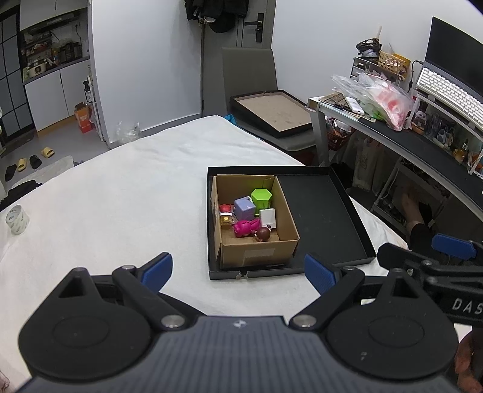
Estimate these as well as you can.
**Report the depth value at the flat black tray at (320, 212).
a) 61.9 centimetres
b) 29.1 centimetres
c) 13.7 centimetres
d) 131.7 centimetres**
a)

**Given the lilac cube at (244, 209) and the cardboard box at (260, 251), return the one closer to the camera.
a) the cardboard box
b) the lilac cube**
a)

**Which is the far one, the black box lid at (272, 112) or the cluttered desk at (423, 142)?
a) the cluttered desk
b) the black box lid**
b)

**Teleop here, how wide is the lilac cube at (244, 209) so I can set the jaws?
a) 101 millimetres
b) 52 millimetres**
b)

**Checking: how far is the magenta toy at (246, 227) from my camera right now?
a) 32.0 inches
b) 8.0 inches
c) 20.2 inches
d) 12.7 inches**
c)

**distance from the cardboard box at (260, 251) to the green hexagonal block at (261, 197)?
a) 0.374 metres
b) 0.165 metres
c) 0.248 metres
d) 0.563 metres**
b)

